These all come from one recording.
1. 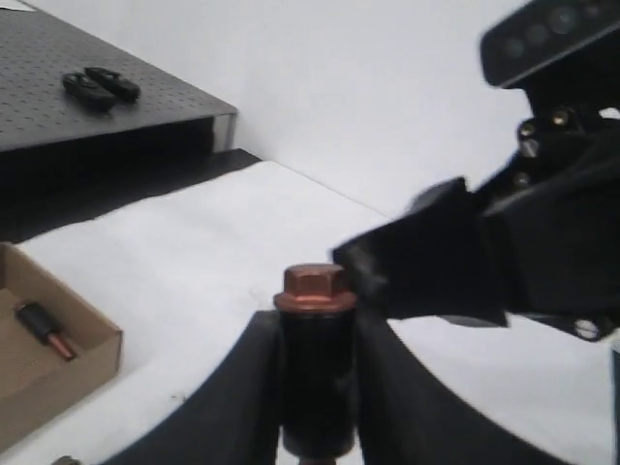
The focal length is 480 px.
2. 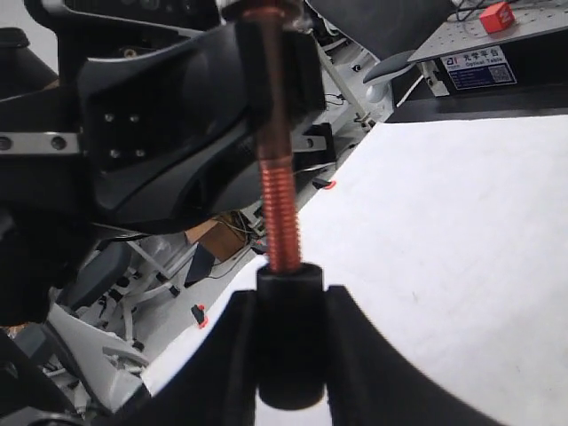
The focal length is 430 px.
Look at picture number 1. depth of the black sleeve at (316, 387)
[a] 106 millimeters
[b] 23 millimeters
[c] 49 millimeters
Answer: [a]
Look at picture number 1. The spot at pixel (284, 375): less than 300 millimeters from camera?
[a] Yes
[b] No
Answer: [a]
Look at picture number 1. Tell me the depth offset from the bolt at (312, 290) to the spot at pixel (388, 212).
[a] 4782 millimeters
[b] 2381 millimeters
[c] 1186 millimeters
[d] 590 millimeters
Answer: [d]
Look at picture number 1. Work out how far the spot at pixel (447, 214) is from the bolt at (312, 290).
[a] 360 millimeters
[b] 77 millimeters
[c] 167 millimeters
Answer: [b]
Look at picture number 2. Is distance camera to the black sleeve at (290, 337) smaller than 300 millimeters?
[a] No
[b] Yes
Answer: [b]
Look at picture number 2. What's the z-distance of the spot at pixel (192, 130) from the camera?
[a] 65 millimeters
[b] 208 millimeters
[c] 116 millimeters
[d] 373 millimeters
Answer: [c]
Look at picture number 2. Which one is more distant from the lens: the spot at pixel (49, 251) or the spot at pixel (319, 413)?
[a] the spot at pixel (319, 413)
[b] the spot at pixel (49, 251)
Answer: [a]
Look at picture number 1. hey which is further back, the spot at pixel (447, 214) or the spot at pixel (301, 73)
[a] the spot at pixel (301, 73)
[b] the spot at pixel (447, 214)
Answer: [a]
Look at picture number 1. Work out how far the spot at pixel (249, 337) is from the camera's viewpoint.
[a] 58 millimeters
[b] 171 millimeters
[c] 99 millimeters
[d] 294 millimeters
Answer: [c]
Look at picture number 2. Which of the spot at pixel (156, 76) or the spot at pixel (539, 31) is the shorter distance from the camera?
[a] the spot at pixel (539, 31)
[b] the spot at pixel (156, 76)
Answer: [b]
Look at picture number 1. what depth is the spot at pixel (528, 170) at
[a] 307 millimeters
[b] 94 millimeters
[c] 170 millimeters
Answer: [c]
